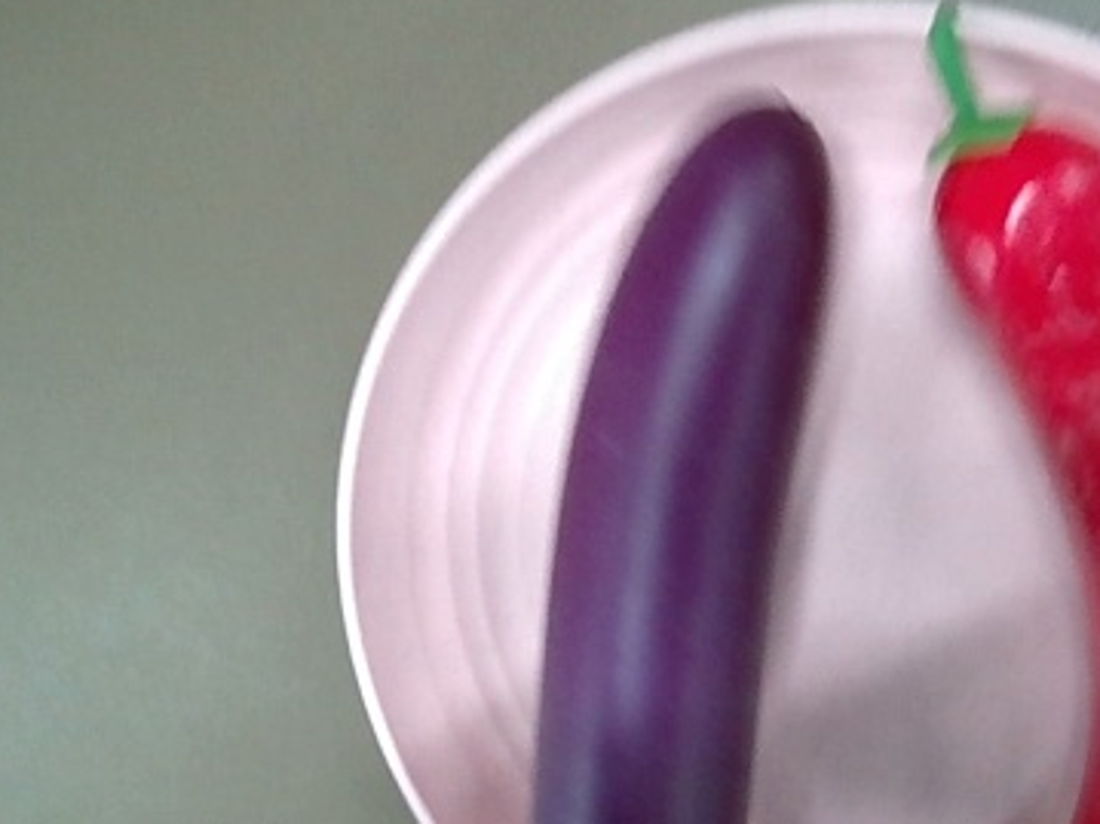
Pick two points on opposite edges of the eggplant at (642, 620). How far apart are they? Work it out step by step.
True size ≈ 3.6 cm
Opposite edges: (549, 609), (765, 635)
Apparent size = √((765 − 549)² + (635 − 609)²) = 218 px
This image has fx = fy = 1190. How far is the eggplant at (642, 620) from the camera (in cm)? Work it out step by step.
Depth = focal length × true size ÷ apparent size = 1190 × 3.6 ÷ 218 = 19.7 cm
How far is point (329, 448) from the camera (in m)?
0.259
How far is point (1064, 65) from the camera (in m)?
0.182
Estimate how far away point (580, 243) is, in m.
0.223
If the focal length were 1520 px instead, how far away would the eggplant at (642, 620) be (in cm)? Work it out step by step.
Depth = focal length × true size ÷ apparent size = 1520 × 3.6 ÷ 218 = 25.1 cm
